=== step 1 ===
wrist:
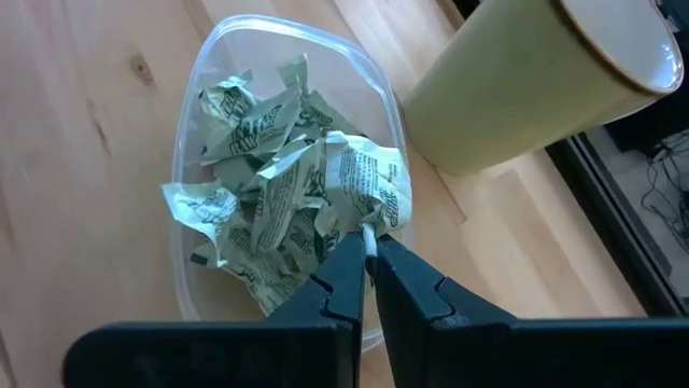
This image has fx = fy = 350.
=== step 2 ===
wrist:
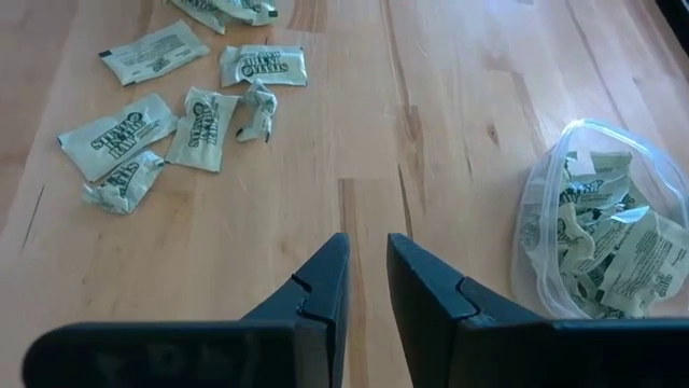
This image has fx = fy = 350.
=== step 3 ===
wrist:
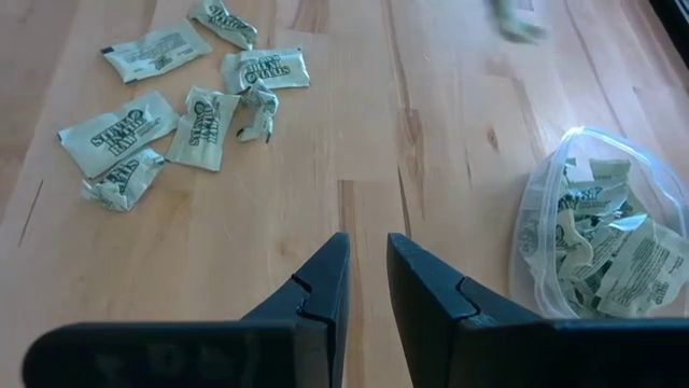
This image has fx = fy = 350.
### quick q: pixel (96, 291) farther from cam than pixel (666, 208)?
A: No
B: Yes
A

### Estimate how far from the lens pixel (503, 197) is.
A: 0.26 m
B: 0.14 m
A

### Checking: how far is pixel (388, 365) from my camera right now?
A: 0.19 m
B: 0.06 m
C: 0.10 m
A

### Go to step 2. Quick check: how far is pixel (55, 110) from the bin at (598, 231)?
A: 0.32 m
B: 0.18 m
A

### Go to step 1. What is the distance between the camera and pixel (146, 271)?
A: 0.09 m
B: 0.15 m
B

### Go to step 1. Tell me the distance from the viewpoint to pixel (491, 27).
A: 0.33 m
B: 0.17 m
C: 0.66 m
B

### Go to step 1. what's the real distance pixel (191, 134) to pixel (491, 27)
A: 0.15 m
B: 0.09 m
A

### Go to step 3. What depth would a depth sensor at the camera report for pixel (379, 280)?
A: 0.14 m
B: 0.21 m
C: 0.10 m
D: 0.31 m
B

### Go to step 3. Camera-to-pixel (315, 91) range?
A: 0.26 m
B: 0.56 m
A

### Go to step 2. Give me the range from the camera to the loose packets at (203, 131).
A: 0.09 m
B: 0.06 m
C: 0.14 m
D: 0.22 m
D

